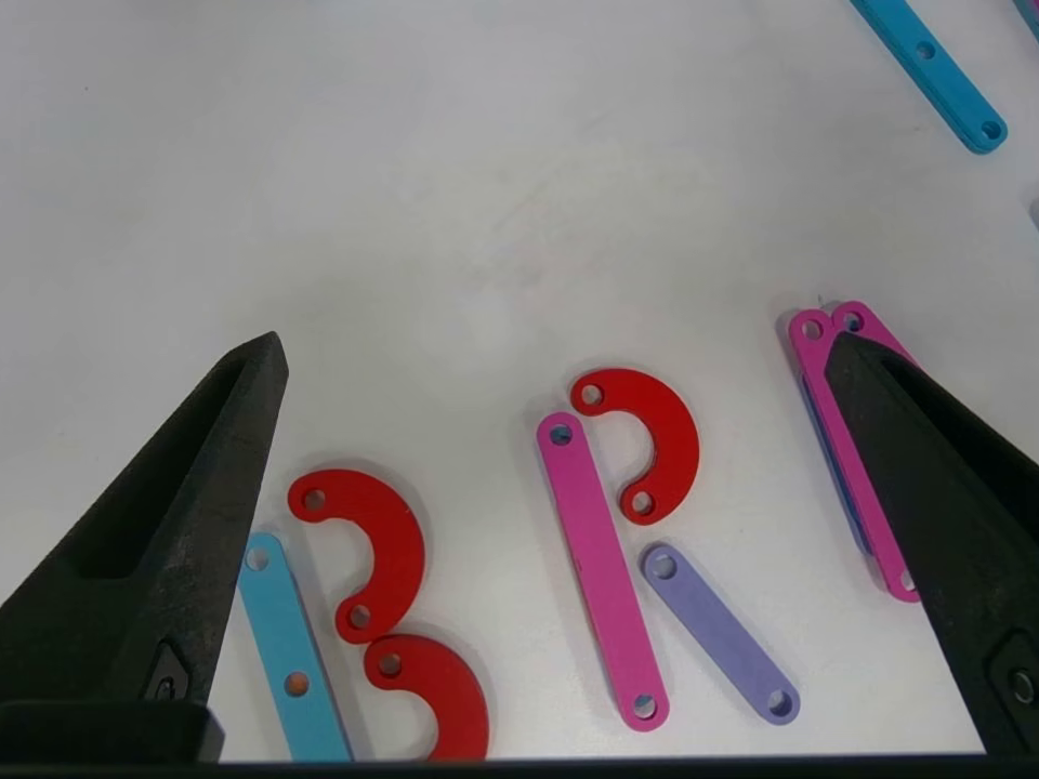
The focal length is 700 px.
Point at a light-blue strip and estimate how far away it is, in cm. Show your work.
Pixel: (310, 717)
Edges: (262, 660), (313, 643)
Size in pixels = √((313 - 262)² + (660 - 643)²) = 54 px
Actual size ≈ 2.0 cm
Distance = focal length × actual size / size in pixels = 700 × 2.0 / 54 = 25.9 cm
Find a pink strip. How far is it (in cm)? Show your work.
Pixel: (583, 512)
Edges: (554, 415), (650, 729)
Size in pixels = √((650 - 554)² + (729 - 415)²) = 328 px
Actual size ≈ 13.0 cm
Distance = focal length × actual size / size in pixels = 700 × 13.0 / 328 = 27.7 cm
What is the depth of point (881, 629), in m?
0.295
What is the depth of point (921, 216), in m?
0.332
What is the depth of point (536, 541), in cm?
29.4
